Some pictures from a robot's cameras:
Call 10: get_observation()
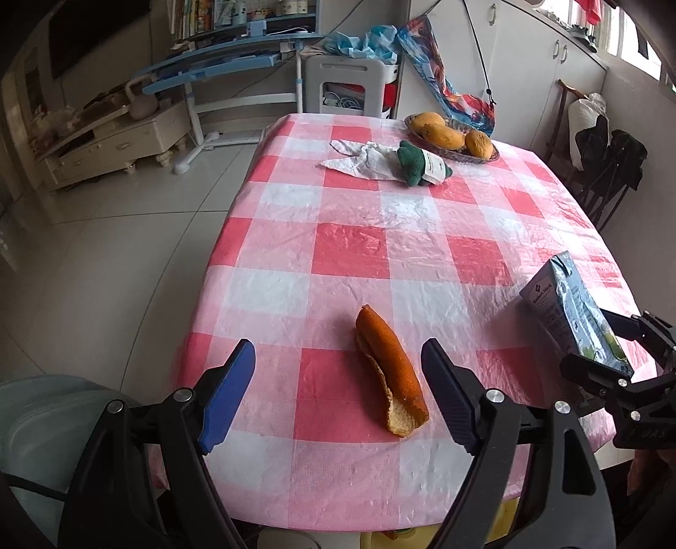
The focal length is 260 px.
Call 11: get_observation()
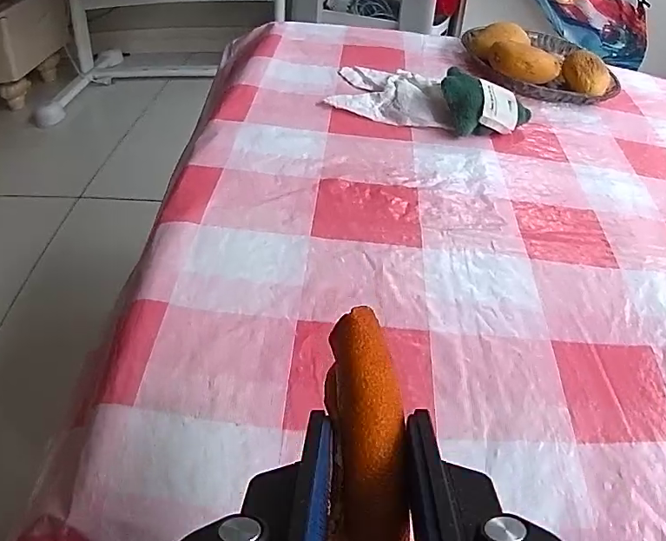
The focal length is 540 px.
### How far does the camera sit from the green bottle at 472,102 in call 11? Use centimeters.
The green bottle at 472,102 in call 11 is at a depth of 33.8 cm.

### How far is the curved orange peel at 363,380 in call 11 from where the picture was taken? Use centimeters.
The distance from the camera to the curved orange peel at 363,380 in call 11 comes out to 11.4 cm.

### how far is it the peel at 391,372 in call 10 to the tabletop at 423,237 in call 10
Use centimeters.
The segment joining the peel at 391,372 in call 10 and the tabletop at 423,237 in call 10 has a length of 12.5 cm.

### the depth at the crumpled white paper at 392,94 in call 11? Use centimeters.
The camera depth at the crumpled white paper at 392,94 in call 11 is 37.1 cm.

